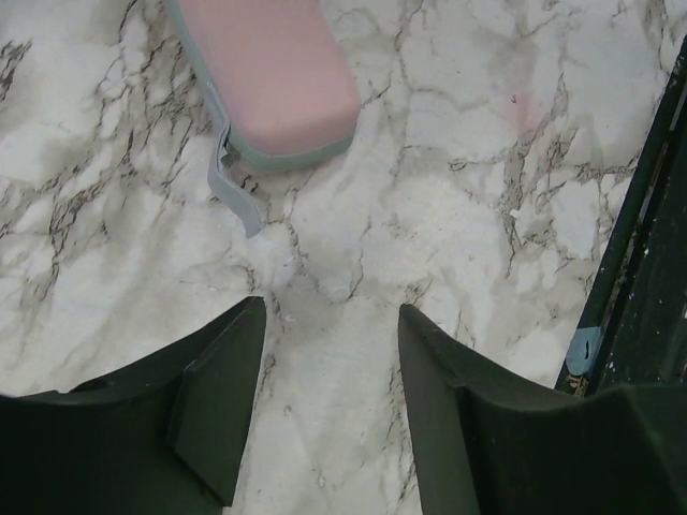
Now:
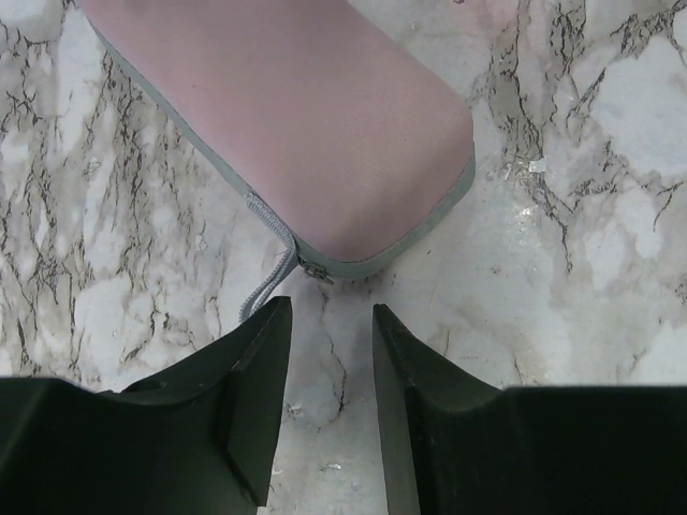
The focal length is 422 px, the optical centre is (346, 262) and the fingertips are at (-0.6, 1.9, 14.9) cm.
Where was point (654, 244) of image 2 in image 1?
[550, 283]
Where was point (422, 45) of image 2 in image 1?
[485, 113]
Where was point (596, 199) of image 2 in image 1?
[534, 245]
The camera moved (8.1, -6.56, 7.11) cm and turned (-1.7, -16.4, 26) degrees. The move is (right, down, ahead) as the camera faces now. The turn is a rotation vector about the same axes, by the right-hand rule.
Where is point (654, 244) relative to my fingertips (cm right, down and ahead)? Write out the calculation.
In image 1: (550, 283)
Lens distortion: small
Corrected for the turn = (550, 283) rotated by (1.7, 16.4, -26) degrees = (707, 132)
Disparity in y = 132 − 244 = -112 px
Pixels from centre = 132 − 262 = -130 px
Depth = (focal length × move down − pixels from centre × move ahead) ÷ disparity = (422 × (-6.56) − (-130) × 7.11) ÷ (-112) = (-2768.32 − (-924.3)) ÷ (-112) = -1844.02 ÷ (-112) = 16.5 cm
Right of the camera ≈ 12.2 cm
Down from the camera ≈ -0.7 cm
Offset = (right, down, depth) − fingertips = (12.2, -0.7, 16.5) − (-0.6, 1.9, 14.9) = (12.8, -2.6, 1.6) cm
If I closed now, would that point be between the fingertips? no
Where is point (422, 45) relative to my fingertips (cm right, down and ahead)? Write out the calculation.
In image 1: (485, 113)
Lens distortion: small
Corrected for the turn = (485, 113) rotated by (1.7, 16.4, -26) degrees = (535, -2)
Disparity in x = 535 − 422 = 113 px
Pixels from centre = 535 − 346 = 189 px
Depth = (focal length × move right − pixels from centre × move ahead) ÷ disparity = (422 × 8.1 − 189 × 7.11) ÷ 113 = (3418.2 − 1343.79) ÷ 113 = 2074.41 ÷ 113 = 18.4 cm
Right of the camera = (x − centre x) × depth ÷ focal length = (422 − 346) × 18.4 ÷ 422 = 3.3 cm
Down from the camera = (y − centre y) × depth ÷ focal length = (45 − 262) × 18.4 ÷ 422 = -9.5 cm
Offset = (right, down, depth) − fingertips = (3.3, -9.5, 18.4) − (-0.6, 1.9, 14.9) = (3.9, -11.4, 3.5) cm
If I closed now, would that point be between the fingertips? no
